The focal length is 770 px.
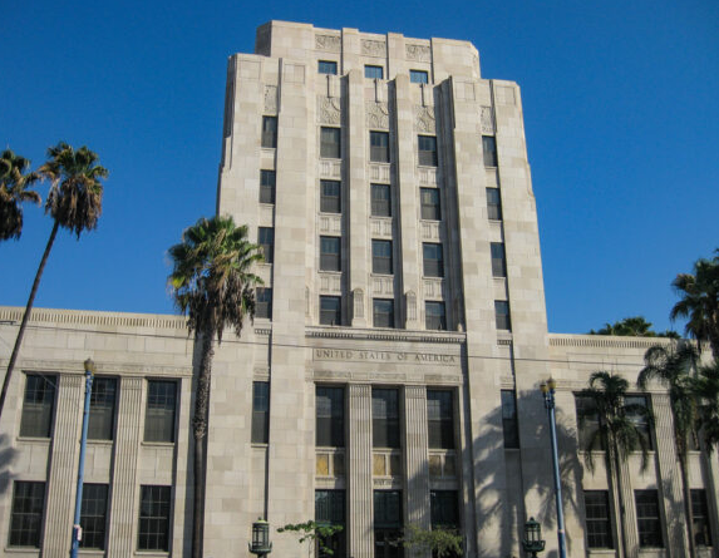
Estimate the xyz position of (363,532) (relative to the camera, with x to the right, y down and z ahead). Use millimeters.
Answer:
(193, 13013, 39396)

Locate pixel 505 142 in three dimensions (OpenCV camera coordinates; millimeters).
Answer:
(9310, -8749, 49093)

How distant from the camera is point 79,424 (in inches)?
1518

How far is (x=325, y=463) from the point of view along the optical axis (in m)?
40.6

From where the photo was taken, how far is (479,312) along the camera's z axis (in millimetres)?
44087

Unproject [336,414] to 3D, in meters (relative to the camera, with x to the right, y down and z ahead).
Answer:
(-1.23, 7.35, 41.65)

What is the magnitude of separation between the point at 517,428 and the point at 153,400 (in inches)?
778

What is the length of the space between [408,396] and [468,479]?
5.41 meters

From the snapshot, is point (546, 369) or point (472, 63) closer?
point (546, 369)

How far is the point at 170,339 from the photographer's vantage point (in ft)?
133

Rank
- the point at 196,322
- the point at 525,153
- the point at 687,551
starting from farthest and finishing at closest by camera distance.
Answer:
the point at 525,153 → the point at 687,551 → the point at 196,322

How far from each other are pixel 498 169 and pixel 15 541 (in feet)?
111

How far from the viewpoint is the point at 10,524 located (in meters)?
36.9

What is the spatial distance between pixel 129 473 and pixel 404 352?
1564 cm

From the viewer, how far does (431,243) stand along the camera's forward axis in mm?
46311

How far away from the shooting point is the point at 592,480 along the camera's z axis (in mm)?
42199

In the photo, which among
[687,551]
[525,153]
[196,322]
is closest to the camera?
[196,322]

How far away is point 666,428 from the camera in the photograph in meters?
43.9

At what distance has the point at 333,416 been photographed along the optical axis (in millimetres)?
41526

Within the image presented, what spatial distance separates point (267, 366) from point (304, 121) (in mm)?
15487

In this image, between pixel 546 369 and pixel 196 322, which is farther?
pixel 546 369

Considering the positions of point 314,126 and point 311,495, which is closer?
point 311,495

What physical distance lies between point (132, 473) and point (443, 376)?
56.1 ft
